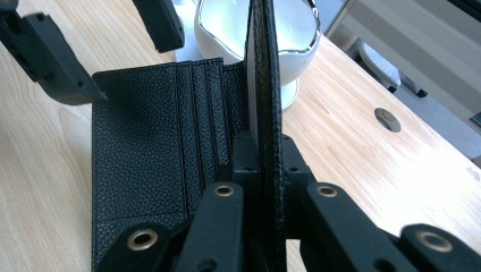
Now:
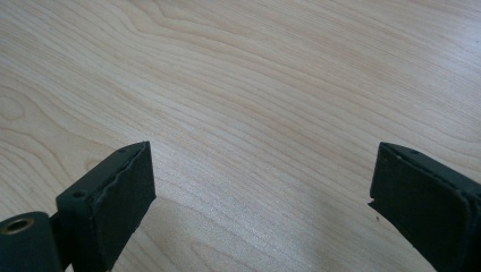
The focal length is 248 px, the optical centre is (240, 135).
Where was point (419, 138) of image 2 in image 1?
out of view
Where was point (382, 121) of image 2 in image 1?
out of view
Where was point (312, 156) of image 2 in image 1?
out of view
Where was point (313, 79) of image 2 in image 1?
hidden
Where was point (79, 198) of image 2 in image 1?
on the gripper
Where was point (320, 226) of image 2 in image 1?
out of view
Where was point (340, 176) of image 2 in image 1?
out of view
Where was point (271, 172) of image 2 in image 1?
out of view
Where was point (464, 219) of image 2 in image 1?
on the gripper
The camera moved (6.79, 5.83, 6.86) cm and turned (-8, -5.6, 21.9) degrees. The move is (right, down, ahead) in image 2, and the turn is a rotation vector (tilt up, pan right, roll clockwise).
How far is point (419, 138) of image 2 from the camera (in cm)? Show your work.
Same point in image 1: out of view, so can't triangulate
Estimated depth: about 13.9 cm
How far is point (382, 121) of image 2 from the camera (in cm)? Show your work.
Same point in image 1: out of view, so can't triangulate
Estimated depth: about 14.5 cm
